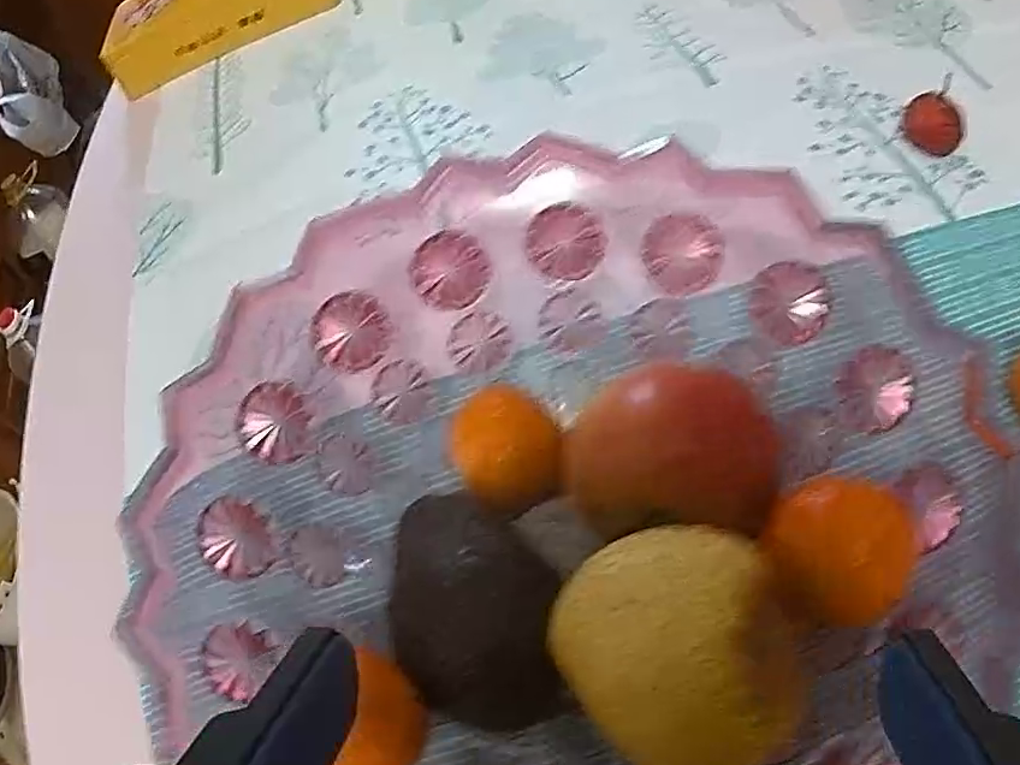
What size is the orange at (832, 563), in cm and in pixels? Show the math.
Real size ≈ 4.1 cm
Endpoints: (806, 616), (872, 484)
Apparent size = √((872 − 806)² + (616 − 484)²) = 148 px
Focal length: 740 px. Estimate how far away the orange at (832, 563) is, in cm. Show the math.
Distance from the camera = focal length × real size / apparent size = 740 × 4.1 / 148 = 20.5 cm
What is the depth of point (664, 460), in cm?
20.3
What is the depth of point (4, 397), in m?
1.020
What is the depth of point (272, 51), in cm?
42.6
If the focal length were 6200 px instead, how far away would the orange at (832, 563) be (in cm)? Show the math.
Distance from the camera = focal length × real size / apparent size = 6200 × 4.1 / 148 = 171.8 cm
